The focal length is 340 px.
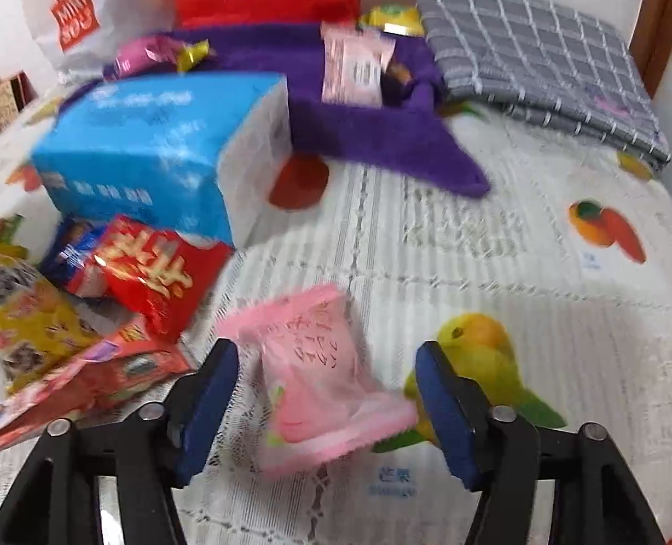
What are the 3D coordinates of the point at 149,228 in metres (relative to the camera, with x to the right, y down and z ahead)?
(-0.088, -0.020, 0.141)

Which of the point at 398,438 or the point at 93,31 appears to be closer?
the point at 398,438

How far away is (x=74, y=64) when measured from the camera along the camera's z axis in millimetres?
309

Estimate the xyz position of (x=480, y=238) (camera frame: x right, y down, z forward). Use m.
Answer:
(0.079, -0.018, 0.173)

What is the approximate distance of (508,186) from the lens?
19.9cm

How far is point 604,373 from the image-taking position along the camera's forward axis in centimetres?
12.5

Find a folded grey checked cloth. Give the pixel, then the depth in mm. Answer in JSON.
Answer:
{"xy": [539, 57], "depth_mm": 275}

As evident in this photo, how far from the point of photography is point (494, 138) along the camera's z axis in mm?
233

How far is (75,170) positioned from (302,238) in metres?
0.137

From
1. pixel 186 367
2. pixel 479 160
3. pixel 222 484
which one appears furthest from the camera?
pixel 479 160

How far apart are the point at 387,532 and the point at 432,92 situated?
256 mm

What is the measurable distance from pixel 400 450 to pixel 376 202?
0.129 meters

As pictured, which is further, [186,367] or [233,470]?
[186,367]

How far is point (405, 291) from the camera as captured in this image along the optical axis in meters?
0.153

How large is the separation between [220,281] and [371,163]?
11.6 centimetres

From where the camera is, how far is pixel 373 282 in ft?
0.511

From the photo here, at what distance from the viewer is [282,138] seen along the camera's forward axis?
185mm

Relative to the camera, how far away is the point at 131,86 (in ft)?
0.531
